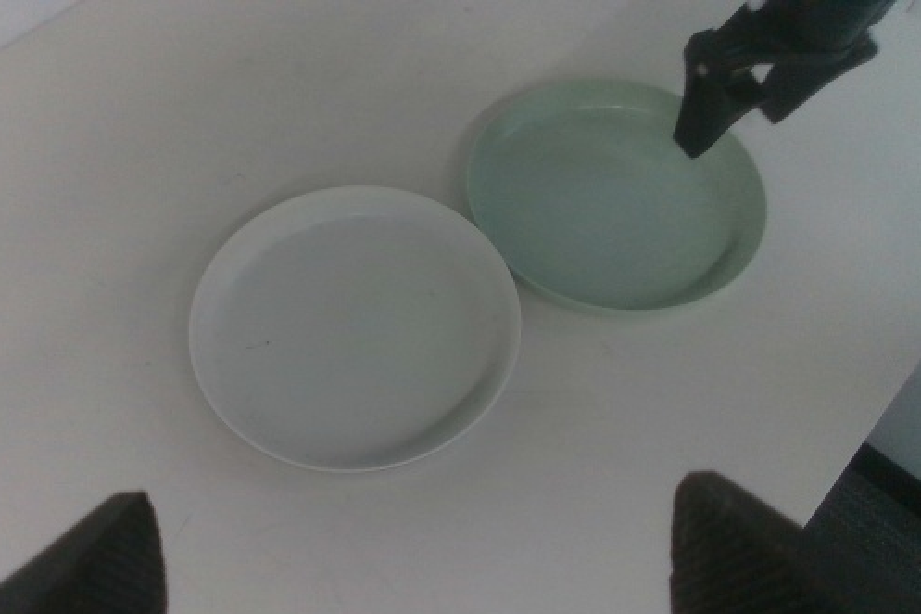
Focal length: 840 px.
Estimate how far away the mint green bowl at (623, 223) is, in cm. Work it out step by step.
Actual size ~ 18.9 cm
Edge pixels: (469, 195), (764, 195)
Size in the image = 764 - 469 = 295 px
Depth = focal length * actual size / size in the image = 840 * 18.9 / 295 = 53.8 cm
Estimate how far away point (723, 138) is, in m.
0.570
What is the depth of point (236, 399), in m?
0.465
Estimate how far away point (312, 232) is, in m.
0.529
